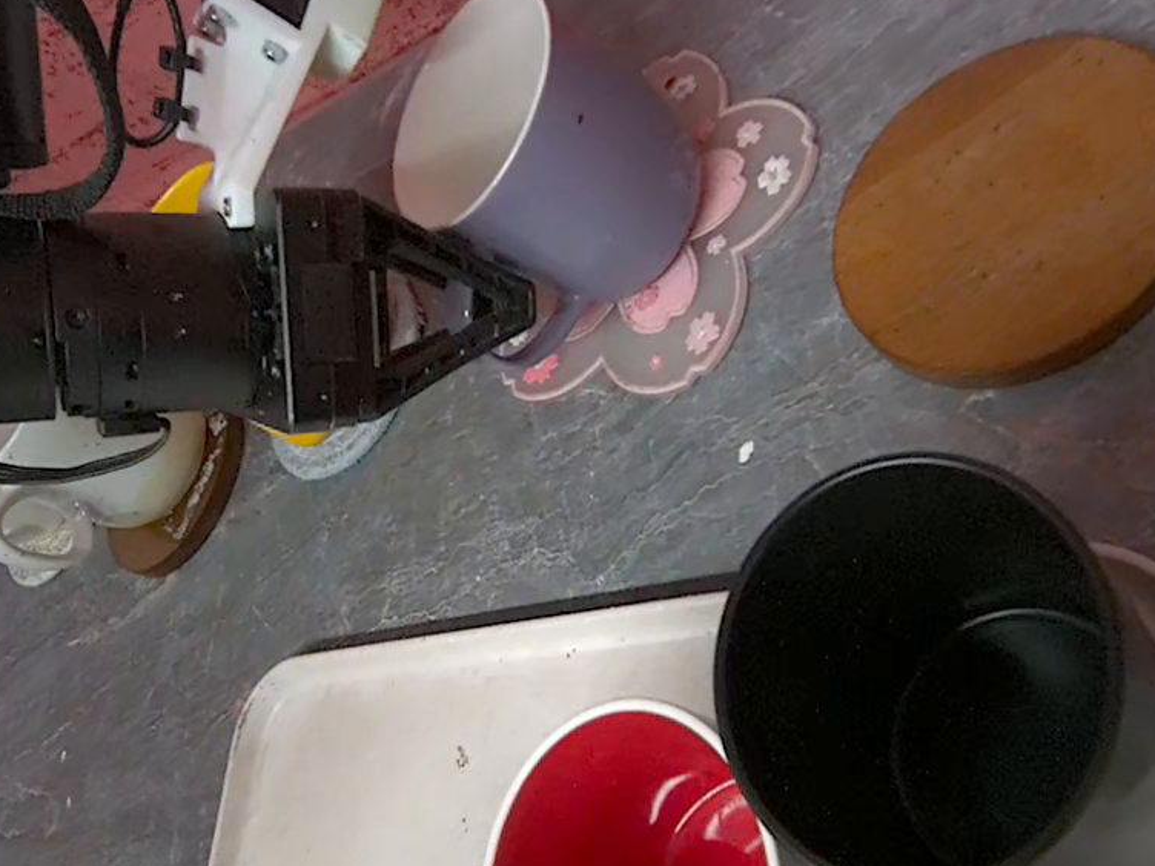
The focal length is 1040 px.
(1) To make space for a caption beside the lavender mug near 559,142, away from the black mug near 916,682, should the image be padded on the right or left edge? Return JSON.
Solution: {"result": "left"}
(2) Which side of the black mug near 916,682 needs a block so the lavender mug near 559,142 can't slide sideways into it, right or left, from the camera's view? Return JSON.
Solution: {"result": "left"}
